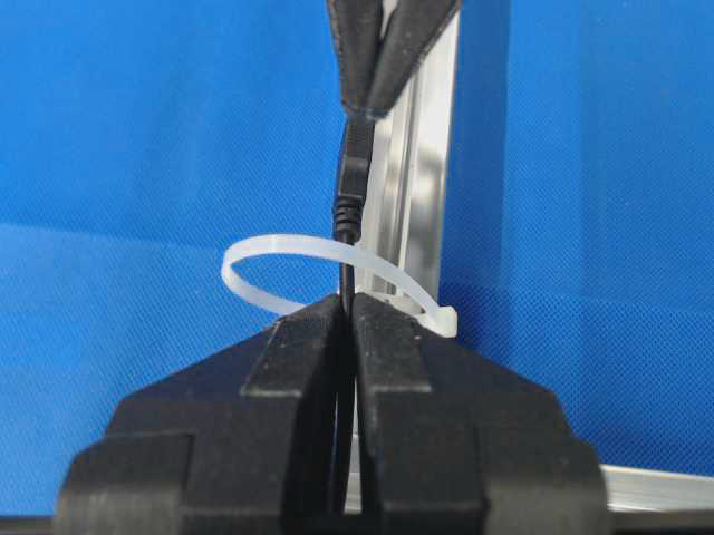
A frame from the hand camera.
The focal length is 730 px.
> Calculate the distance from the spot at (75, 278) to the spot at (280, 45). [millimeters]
121 millimeters
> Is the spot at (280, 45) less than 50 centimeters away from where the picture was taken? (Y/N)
Y
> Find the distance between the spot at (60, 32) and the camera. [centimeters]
29.0 centimeters
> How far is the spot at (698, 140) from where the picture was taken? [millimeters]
268 millimeters
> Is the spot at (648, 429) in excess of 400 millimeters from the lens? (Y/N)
N
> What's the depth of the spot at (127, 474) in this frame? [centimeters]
7.7 centimeters
